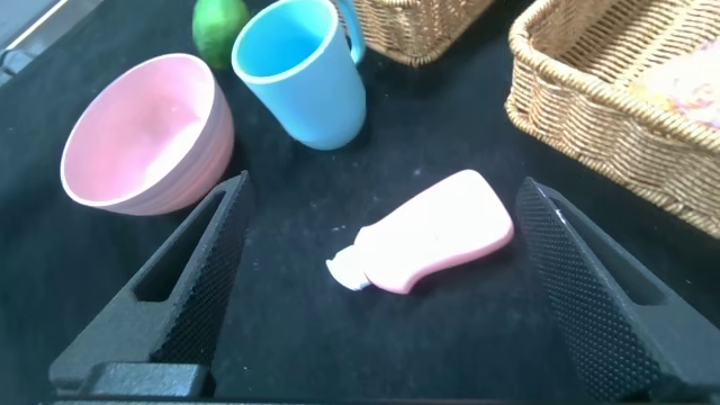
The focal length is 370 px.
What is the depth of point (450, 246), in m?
0.218
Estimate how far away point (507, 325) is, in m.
0.212
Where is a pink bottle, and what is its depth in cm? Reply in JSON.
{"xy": [448, 226], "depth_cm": 22.2}
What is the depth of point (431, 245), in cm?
22.1
